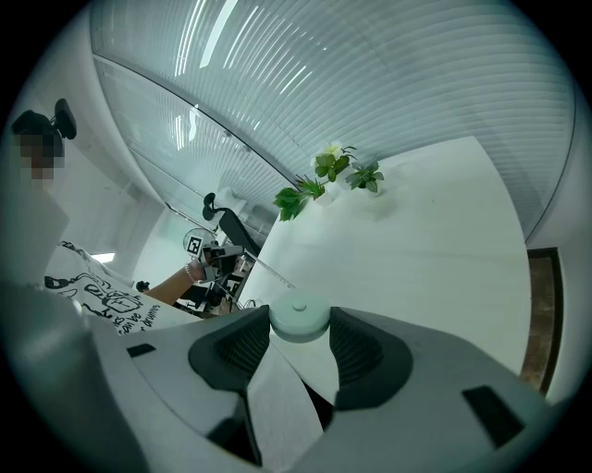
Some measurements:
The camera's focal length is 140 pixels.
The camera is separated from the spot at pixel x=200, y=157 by 73.7 centimeters.
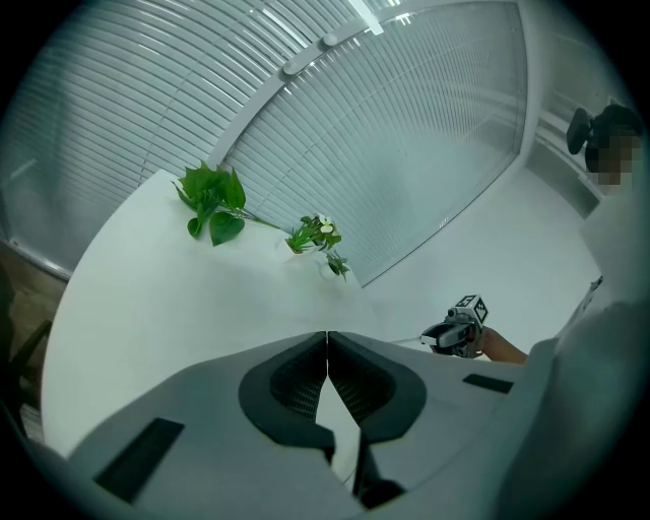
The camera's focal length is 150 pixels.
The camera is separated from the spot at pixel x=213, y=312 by 18.6 centimeters.
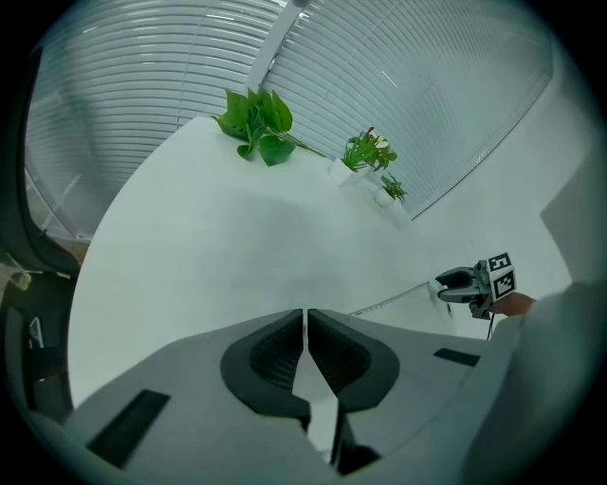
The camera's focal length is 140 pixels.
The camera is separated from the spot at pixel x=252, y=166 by 21.5 centimeters.
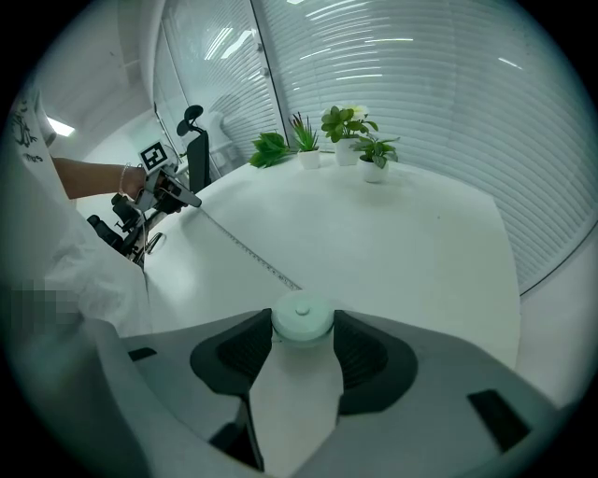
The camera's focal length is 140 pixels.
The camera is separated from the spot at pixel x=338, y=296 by 12.5 centimeters.
